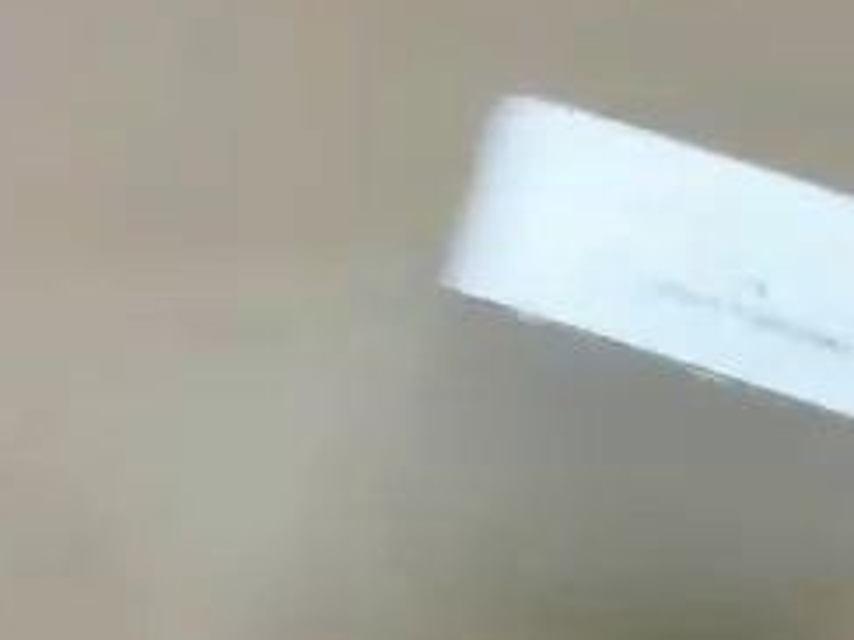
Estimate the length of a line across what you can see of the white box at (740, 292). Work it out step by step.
Physical size ≈ 4.8 cm
Endpoints: (714, 376), (779, 173)
Size in the image = √((779 - 714)² + (376 - 173)²) = 213 px
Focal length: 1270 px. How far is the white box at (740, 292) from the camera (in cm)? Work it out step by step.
Distance = focal length · physical size / size in the image = 1270 · 4.8 / 213 = 28.6 cm
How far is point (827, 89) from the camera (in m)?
0.346
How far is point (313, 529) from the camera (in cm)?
35.0
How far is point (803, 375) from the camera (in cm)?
27.4
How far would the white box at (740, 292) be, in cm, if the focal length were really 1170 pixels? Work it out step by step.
Distance = focal length · physical size / size in the image = 1170 · 4.8 / 213 = 26.4 cm
